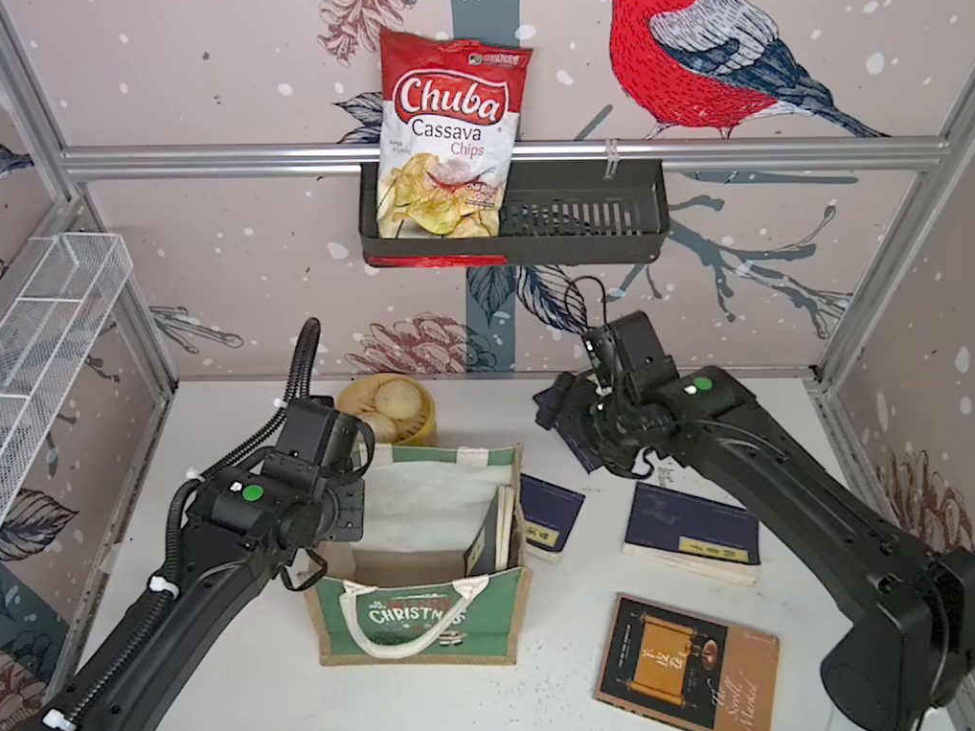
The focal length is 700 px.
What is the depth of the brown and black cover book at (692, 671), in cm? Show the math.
Endpoints: (676, 728), (707, 614)
Actual size ~ 15.3 cm
Size in the image = sqrt((707 - 676)**2 + (728 - 614)**2) = 118 px
Depth = focal length * actual size / size in the image = 700 * 15.3 / 118 = 90.8 cm
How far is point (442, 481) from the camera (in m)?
0.90
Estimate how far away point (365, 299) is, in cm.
115.8
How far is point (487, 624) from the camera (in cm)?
83.7
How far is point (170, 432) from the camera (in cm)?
118.5
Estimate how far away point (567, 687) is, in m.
0.88
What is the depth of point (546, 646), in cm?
91.8
